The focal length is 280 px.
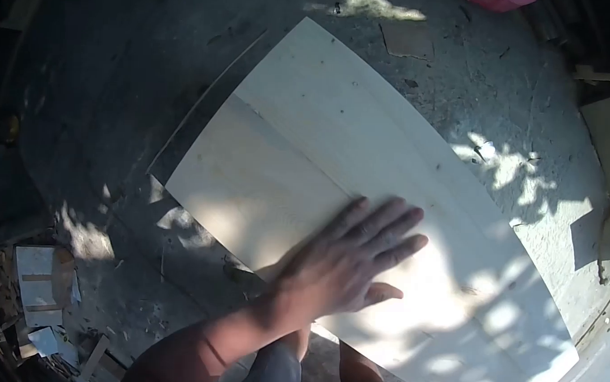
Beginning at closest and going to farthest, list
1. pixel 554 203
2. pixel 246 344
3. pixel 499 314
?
pixel 246 344
pixel 499 314
pixel 554 203

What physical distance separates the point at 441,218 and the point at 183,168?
34.3 centimetres

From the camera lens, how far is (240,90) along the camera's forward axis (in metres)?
0.32

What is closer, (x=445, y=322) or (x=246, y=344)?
(x=246, y=344)

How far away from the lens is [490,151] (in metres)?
0.84

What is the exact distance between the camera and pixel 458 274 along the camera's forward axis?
0.33 m

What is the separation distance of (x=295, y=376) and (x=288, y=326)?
0.34m

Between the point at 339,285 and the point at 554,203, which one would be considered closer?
the point at 339,285

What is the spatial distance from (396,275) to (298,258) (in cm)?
13.1

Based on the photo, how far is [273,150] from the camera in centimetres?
32.9

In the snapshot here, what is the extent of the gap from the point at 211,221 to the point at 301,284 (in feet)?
0.47

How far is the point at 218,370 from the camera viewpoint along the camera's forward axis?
0.28 meters

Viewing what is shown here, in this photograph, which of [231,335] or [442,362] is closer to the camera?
[231,335]

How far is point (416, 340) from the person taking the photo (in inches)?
13.90

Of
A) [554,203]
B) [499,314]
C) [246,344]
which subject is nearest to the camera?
[246,344]

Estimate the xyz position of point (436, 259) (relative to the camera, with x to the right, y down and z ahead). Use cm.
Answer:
(17.5, 9.1, 33.0)

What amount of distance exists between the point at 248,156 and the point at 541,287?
0.51m

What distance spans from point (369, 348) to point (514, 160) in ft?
3.05

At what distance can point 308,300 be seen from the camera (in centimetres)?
29.9

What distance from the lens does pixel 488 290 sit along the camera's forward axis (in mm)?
326

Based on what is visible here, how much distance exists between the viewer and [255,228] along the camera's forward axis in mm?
346

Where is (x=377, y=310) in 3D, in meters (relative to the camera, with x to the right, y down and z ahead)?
(0.100, 0.165, 0.349)

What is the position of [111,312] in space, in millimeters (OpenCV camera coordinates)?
(-1123, 668, 1176)
